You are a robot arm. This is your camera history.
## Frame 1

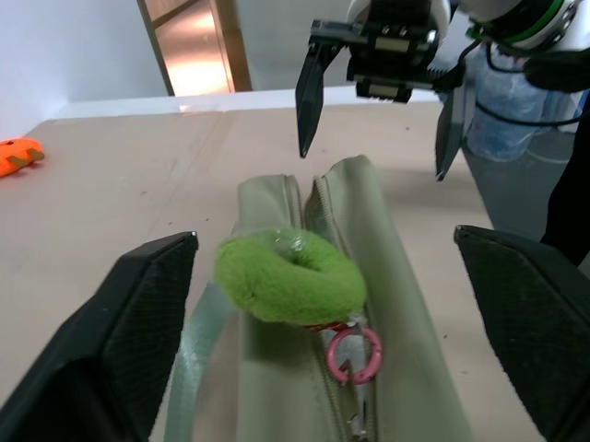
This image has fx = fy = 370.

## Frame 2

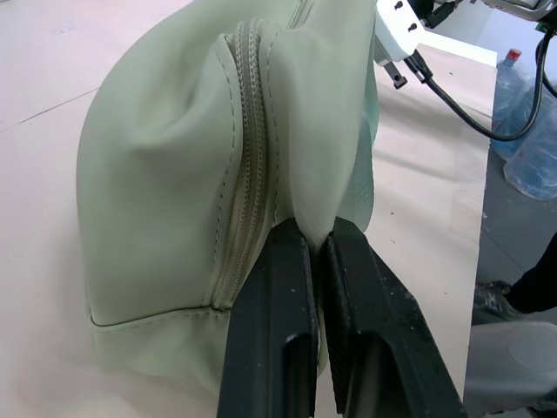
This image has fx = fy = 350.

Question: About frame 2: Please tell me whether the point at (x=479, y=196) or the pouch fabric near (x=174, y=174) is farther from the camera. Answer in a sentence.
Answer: In terms of distance to the camera, between the point at (x=479, y=196) and the pouch fabric near (x=174, y=174) the larger belongs to the point at (x=479, y=196).

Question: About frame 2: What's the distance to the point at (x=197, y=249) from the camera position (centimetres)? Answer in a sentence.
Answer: The distance from the camera to the point at (x=197, y=249) comes out to 9.8 cm.

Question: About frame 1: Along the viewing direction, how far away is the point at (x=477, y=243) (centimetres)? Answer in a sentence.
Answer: The distance from the camera to the point at (x=477, y=243) is 8.8 cm.

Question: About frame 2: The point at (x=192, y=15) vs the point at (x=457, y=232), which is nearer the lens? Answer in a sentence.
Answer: In the comparison between the point at (x=192, y=15) and the point at (x=457, y=232), the closer to the camera is the point at (x=192, y=15).

